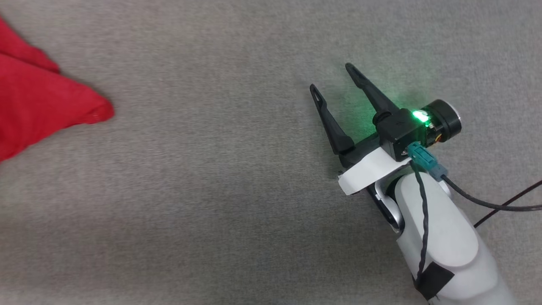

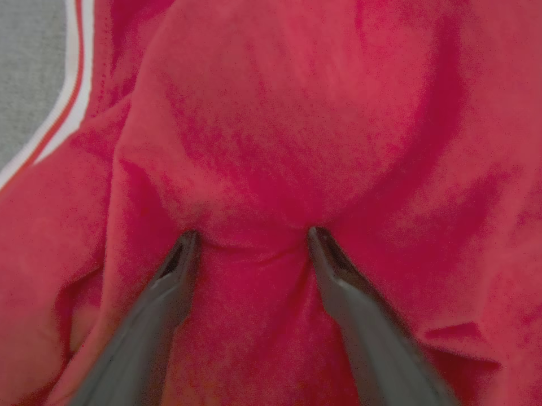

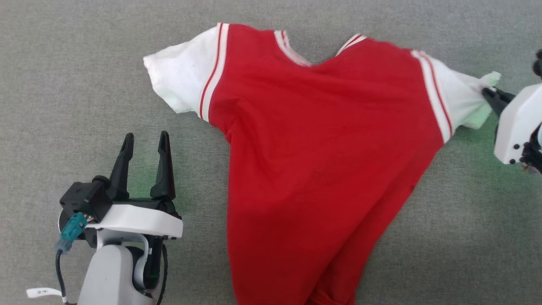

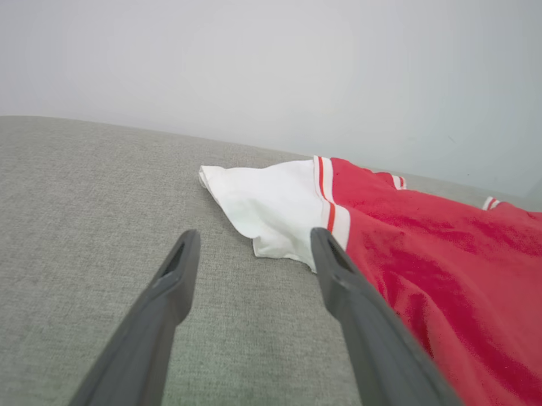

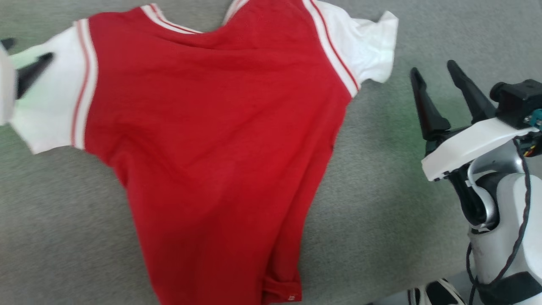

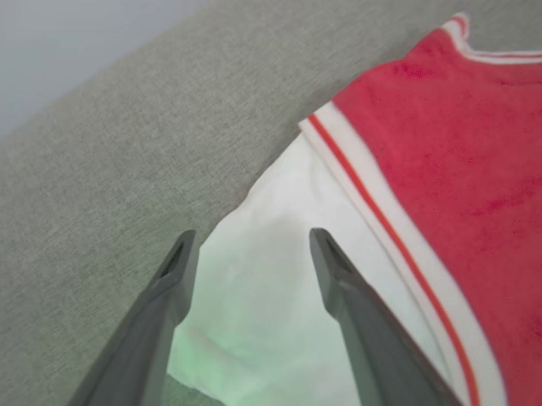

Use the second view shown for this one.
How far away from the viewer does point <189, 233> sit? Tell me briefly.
Its depth is about 9.9 cm.

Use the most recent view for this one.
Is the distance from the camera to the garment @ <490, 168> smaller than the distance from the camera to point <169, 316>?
no

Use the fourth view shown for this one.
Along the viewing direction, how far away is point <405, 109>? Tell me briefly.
Depth: 49.3 cm.

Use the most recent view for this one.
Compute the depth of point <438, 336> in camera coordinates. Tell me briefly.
Point <438, 336> sits about 13.5 cm away.

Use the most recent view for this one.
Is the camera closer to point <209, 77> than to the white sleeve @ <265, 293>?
no

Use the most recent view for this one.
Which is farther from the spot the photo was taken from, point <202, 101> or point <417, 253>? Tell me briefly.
Point <202, 101>.

